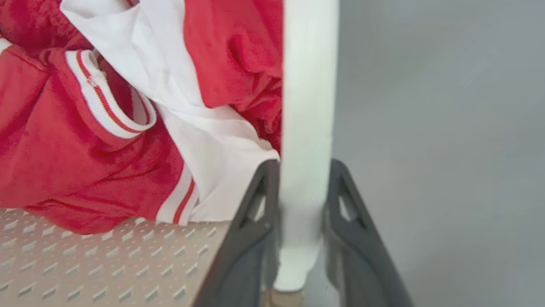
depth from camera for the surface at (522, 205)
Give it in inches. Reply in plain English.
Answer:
The surface at (522, 205) sits 10.2 in from the camera.
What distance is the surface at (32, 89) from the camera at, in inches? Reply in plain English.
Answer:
The distance from the camera to the surface at (32, 89) comes out to 7.9 in.
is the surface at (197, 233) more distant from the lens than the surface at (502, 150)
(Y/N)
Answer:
N.
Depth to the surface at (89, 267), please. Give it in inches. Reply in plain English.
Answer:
The camera is separated from the surface at (89, 267) by 7.9 in.
